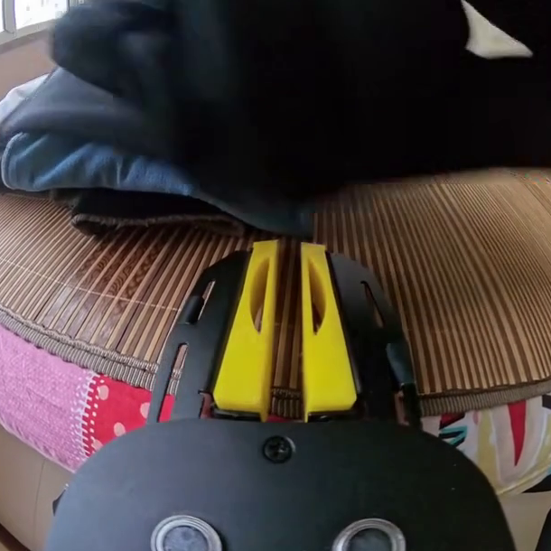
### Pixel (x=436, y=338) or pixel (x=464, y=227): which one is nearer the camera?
Pixel (x=436, y=338).

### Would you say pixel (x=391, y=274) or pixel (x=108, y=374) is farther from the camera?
Pixel (x=391, y=274).

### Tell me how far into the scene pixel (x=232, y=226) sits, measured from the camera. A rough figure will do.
219 mm.

